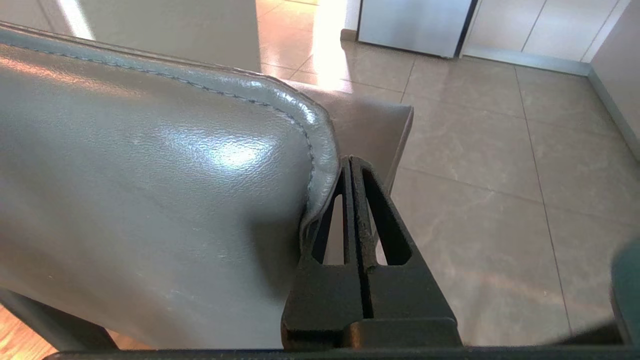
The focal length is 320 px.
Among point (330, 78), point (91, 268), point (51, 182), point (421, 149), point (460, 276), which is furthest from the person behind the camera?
point (330, 78)

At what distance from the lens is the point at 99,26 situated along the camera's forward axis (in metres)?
0.563

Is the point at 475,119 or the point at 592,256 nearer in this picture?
the point at 592,256

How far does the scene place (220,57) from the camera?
909mm

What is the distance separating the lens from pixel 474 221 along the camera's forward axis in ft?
3.552

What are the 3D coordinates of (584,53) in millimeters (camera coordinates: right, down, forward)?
(1522, -740, 1850)

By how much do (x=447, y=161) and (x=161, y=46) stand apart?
107.2 cm

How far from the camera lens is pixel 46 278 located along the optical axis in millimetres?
175

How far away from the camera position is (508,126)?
1.516m

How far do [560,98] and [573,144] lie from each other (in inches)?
17.78

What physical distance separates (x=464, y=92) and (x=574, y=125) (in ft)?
1.793

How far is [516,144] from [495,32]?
3.025ft

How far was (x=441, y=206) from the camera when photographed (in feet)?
3.679

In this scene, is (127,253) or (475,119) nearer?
(127,253)

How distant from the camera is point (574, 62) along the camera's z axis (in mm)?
1895

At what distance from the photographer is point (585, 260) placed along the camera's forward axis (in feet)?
3.272

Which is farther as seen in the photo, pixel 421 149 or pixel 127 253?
pixel 421 149

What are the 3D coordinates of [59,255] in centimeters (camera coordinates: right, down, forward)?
(-12.2, 3.5, 14.5)

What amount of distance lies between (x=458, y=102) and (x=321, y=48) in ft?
2.978

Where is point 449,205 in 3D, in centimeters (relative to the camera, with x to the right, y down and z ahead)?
(44.5, 8.7, 112.8)

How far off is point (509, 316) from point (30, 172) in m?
1.025

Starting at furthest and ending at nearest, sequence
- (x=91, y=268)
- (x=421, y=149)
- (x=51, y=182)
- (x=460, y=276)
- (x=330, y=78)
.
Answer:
(x=330, y=78) → (x=421, y=149) → (x=460, y=276) → (x=91, y=268) → (x=51, y=182)

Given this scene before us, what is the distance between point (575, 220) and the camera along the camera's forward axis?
3.672 ft
